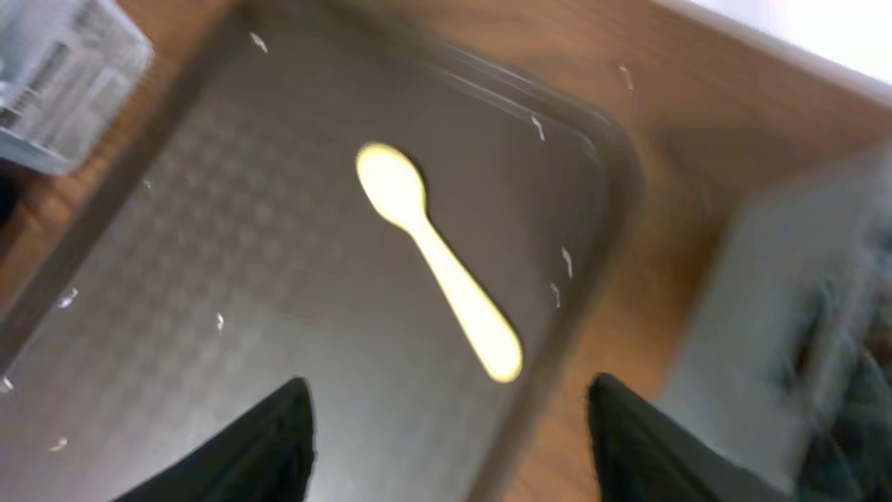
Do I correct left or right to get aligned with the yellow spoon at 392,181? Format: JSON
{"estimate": "left"}
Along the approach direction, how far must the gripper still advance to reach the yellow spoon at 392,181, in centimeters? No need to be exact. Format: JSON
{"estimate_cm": 21}
